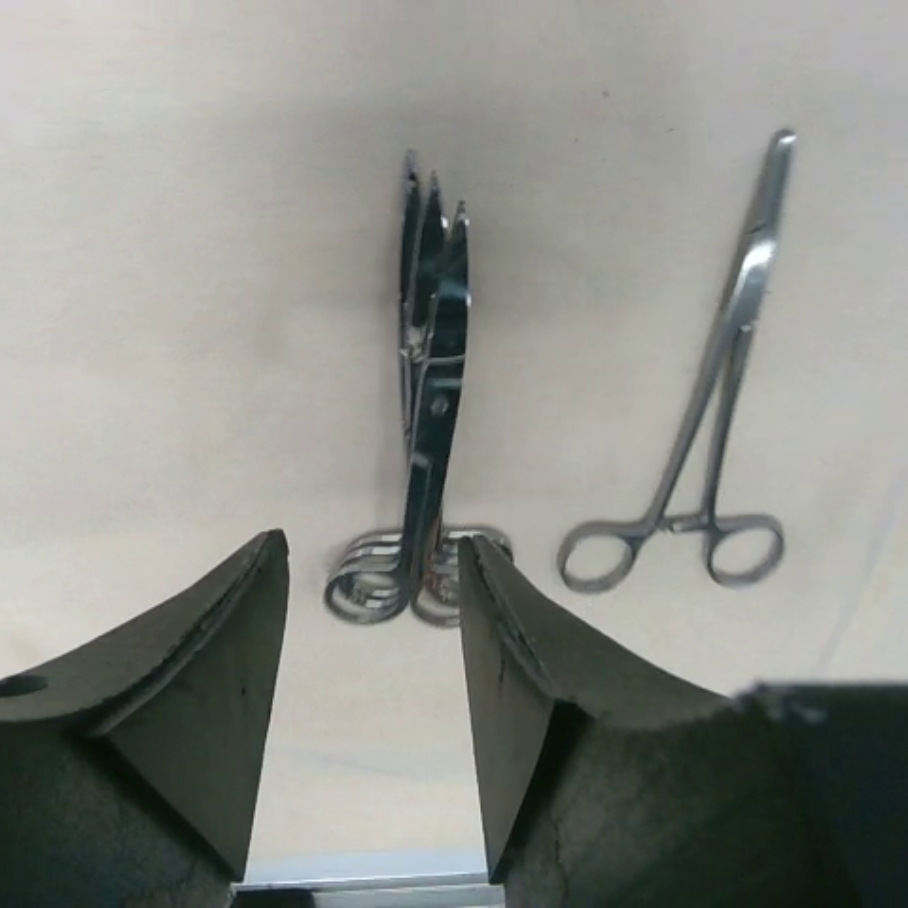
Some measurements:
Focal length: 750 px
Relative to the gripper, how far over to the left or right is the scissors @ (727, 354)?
Roughly 86 mm right.
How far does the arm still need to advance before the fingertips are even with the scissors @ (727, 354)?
59 mm along the approach axis.
